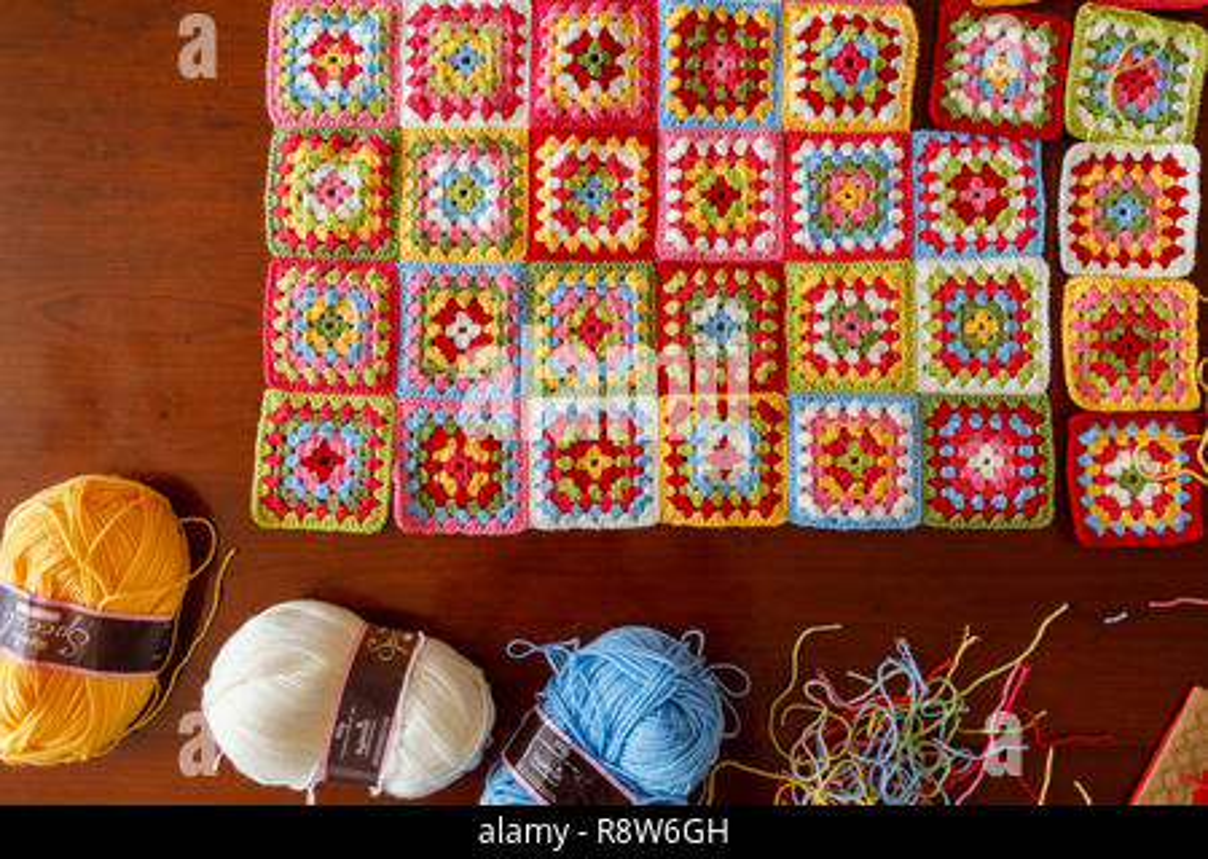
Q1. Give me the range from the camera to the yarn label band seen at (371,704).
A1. Roughly 21.0 inches

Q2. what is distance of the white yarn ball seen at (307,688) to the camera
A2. Roughly 20.8 inches

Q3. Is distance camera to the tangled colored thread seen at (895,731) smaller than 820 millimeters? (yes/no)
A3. Yes

